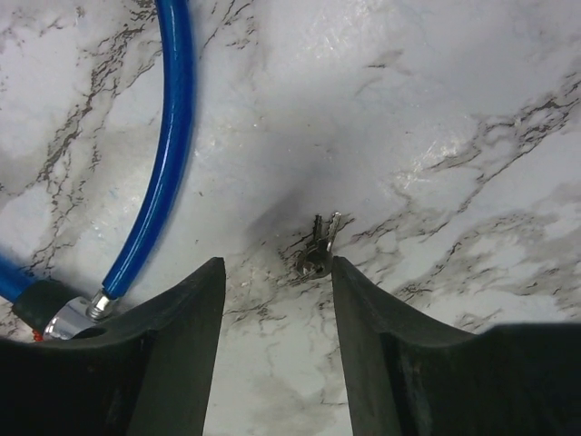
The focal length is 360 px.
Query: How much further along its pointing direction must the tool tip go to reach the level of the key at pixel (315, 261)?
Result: 0.6 in.
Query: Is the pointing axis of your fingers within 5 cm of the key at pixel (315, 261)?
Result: Yes.
